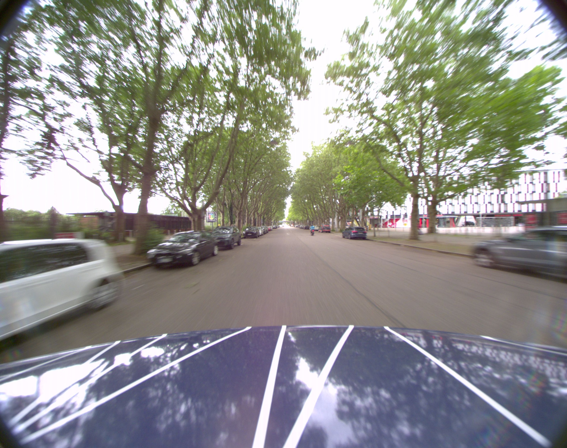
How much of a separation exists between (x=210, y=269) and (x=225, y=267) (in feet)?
2.00

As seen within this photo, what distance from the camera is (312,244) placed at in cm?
1720

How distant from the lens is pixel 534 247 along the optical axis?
580cm

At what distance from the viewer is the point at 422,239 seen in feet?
63.5

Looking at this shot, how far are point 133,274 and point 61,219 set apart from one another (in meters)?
12.7

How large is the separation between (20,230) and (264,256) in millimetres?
17912

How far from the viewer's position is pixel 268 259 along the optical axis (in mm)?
9801

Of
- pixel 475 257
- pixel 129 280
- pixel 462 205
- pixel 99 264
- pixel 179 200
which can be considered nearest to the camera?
pixel 99 264

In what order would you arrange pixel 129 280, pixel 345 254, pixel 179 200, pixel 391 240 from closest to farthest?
1. pixel 129 280
2. pixel 345 254
3. pixel 391 240
4. pixel 179 200

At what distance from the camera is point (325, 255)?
10.7 m

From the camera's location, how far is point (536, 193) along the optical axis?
211ft

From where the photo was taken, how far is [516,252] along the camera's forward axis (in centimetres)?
628

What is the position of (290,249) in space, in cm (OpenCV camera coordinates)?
(41, 160, 1352)

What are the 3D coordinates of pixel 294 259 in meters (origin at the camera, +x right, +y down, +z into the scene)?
(0.50, 1.60, 9.58)

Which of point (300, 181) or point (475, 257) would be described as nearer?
point (475, 257)

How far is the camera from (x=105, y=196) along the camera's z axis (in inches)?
673

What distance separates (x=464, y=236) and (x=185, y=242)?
2485cm

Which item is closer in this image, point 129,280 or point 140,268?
point 129,280

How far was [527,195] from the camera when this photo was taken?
212ft

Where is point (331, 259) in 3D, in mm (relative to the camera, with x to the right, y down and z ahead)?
(2218, 1575, 9405)

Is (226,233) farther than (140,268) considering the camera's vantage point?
Yes

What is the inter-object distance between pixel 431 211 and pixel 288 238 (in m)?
17.7

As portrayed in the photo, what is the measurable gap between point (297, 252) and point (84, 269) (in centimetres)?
933
